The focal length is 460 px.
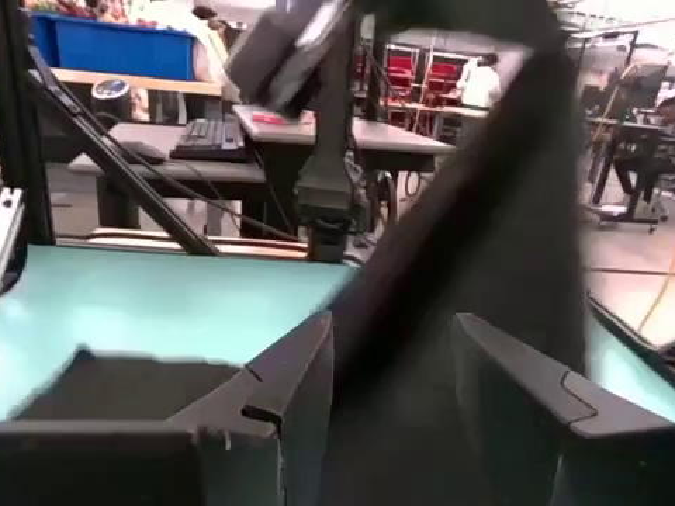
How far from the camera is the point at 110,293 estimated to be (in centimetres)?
51.5

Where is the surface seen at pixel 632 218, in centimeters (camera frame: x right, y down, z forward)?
(289.3, -33.9, 434.3)

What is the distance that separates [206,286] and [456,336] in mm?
483

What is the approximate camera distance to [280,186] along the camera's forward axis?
2.806ft

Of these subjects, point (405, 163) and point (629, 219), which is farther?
point (629, 219)

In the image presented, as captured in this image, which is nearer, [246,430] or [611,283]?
[246,430]

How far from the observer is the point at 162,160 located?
0.85 m

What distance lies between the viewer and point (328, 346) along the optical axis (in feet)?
0.29

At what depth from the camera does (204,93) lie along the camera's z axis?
6.315ft

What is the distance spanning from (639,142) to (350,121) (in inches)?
184.33

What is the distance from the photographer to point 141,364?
406mm

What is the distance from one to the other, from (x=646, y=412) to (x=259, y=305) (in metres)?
0.48

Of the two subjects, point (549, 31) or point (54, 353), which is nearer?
point (549, 31)

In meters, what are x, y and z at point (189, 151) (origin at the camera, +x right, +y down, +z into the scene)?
(-0.290, -0.200, 0.895)

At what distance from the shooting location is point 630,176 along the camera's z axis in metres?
4.26

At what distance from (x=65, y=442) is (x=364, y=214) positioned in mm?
559

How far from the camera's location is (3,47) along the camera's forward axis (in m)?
0.45
